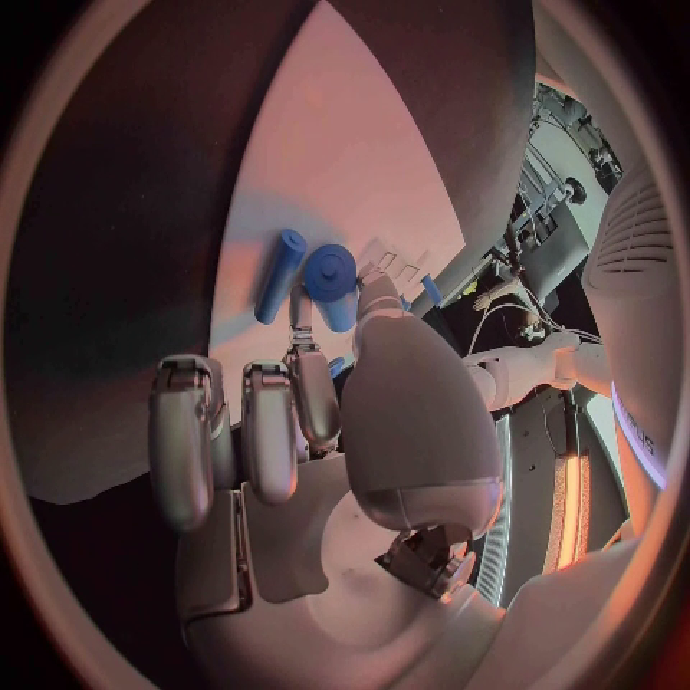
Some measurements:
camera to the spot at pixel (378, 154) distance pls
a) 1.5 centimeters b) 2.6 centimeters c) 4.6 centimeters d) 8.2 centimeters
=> d)
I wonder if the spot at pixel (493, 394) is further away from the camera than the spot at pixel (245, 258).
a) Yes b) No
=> a)
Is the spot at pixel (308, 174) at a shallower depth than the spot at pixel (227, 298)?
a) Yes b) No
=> a)
